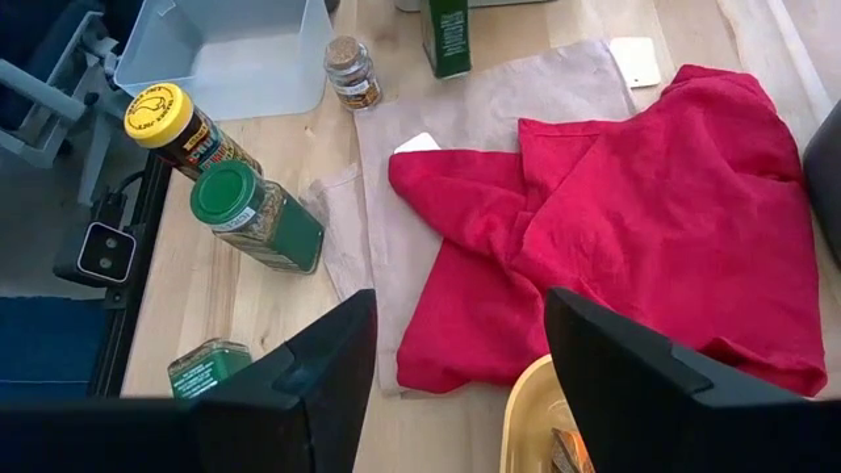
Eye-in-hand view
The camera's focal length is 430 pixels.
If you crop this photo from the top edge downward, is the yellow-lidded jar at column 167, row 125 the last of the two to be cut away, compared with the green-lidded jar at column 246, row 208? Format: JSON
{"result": "no"}
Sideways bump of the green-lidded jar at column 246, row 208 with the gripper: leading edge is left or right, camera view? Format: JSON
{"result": "left"}
